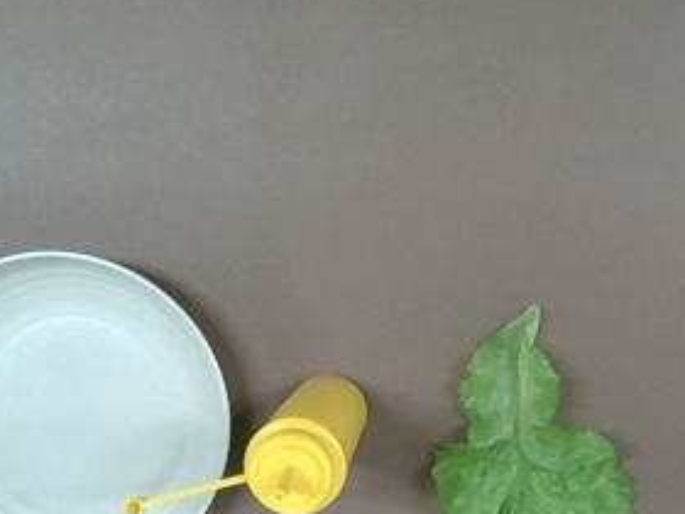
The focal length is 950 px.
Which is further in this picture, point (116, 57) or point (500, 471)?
point (116, 57)

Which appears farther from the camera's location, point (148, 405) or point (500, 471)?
point (148, 405)

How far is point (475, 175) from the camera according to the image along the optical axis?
56.7 cm

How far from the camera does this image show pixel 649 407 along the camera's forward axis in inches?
21.95

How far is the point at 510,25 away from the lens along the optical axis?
0.563 meters

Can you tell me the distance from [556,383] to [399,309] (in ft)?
0.341

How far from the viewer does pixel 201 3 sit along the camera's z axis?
58.4 cm

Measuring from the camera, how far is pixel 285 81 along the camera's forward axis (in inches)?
22.81

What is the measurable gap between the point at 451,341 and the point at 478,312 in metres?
0.024

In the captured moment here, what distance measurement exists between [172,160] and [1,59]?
0.114 m

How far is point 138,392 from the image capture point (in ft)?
1.932

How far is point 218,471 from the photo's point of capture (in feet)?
1.871

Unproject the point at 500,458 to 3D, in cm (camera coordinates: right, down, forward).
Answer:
(9.4, 12.0, 54.9)

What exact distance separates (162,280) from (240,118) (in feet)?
0.351

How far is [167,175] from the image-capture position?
1.933 feet

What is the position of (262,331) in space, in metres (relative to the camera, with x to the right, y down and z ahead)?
(-0.047, 0.046, 0.585)

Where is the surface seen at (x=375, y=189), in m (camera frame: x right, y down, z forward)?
(0.021, -0.039, 0.574)

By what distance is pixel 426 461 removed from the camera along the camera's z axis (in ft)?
1.887

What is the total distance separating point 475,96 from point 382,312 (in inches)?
5.44

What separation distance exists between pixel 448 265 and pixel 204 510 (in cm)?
20.7
